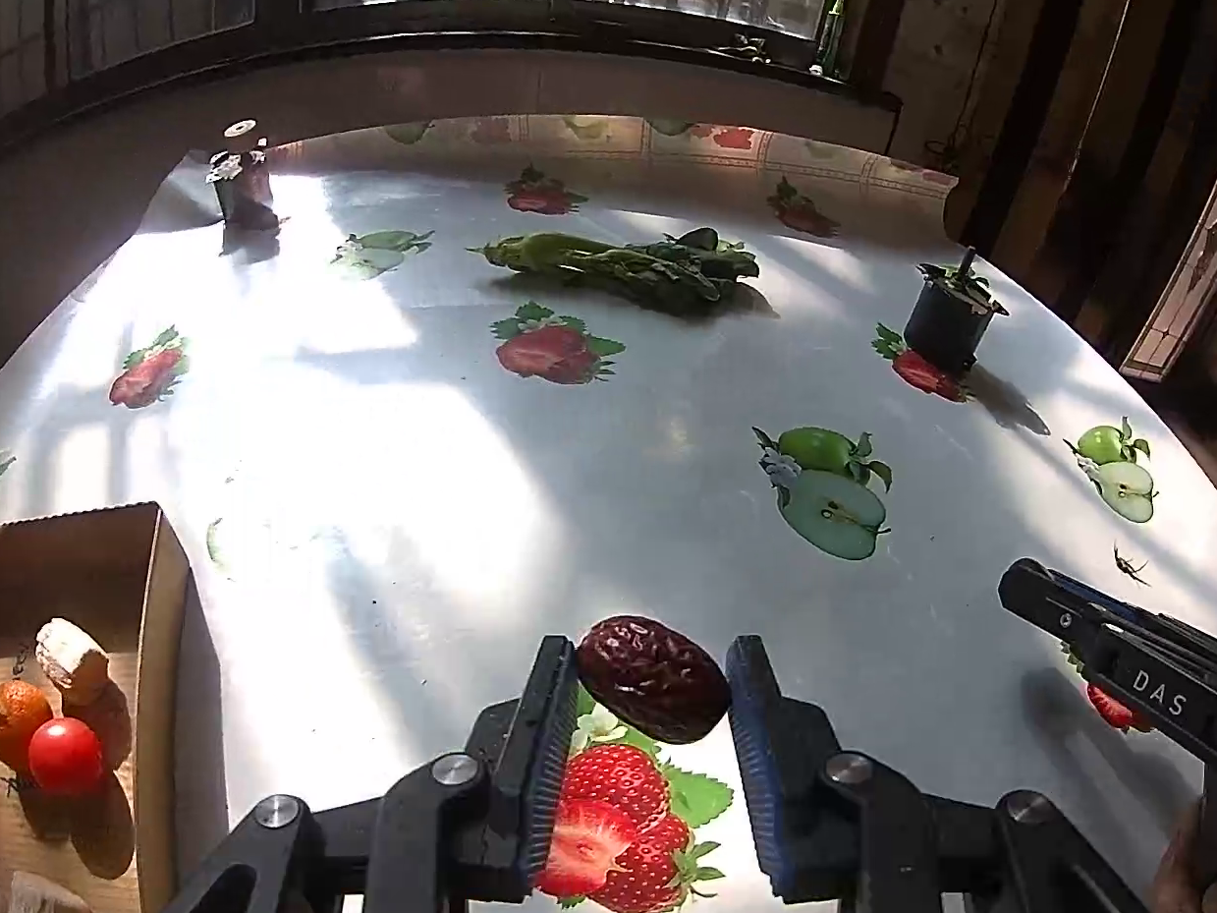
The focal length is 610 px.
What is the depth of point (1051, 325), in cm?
45.4
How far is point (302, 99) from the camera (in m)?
0.846
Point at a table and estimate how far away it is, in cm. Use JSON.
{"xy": [420, 464], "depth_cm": 26.2}
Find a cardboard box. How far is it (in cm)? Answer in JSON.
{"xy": [154, 582], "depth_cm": 16.0}
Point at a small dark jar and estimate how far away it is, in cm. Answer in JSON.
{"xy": [244, 183], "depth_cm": 40.4}
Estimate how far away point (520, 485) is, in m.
0.264
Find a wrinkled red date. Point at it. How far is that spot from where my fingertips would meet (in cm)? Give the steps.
Where the fingertips would meet: pixel (651, 653), depth ≈ 13.1 cm
Wrinkled red date: pixel (651, 677), depth ≈ 10.9 cm
Forward = object depth - fingertip depth = 10.9 - 13.1 = -2.2 cm
Right of the fingertips ≈ 0.0 cm
Down from the fingertips ≈ -0.1 cm
Straight-line distance = √(forward² + right² + down²) = √((-2.2)² + 0.0² + (-0.1)²) = 2.2 cm
